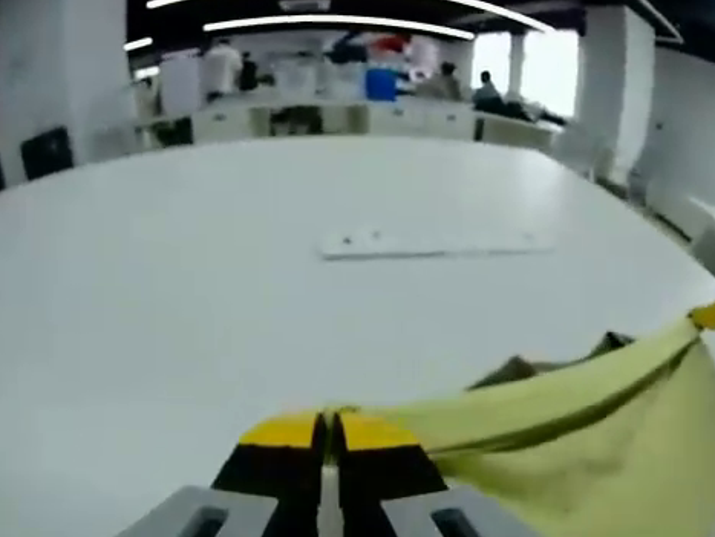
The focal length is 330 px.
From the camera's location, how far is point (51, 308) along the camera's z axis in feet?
0.681

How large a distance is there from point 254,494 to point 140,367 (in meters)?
0.169

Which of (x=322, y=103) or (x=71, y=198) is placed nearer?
(x=71, y=198)

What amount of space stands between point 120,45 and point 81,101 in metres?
0.867

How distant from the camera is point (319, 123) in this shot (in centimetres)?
448.4

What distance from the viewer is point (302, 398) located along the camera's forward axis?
0.175 meters

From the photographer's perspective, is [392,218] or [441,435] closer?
[441,435]

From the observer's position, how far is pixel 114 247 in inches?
12.01

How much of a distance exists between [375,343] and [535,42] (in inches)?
261.79

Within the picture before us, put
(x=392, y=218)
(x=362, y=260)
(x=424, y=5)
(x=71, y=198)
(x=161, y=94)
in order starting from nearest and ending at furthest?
1. (x=362, y=260)
2. (x=392, y=218)
3. (x=71, y=198)
4. (x=161, y=94)
5. (x=424, y=5)

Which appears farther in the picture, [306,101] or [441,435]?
[306,101]

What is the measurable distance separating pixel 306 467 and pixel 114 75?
10.448 feet

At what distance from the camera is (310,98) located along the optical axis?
194.8 cm

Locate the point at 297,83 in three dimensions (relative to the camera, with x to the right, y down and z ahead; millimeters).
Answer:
(-363, -1217, 1861)

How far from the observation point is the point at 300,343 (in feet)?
0.692

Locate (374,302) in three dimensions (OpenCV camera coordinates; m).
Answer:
(0.013, 0.026, 0.253)

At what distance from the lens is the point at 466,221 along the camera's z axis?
1.291ft

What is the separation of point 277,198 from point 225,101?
84.70 inches

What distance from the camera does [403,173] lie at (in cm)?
54.5

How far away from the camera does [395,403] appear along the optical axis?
0.575ft

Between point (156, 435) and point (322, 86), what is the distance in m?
2.306

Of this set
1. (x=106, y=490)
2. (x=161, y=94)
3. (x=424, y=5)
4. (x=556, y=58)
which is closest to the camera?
(x=106, y=490)

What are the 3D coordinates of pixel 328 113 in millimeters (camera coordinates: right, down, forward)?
(-378, -2228, 4307)
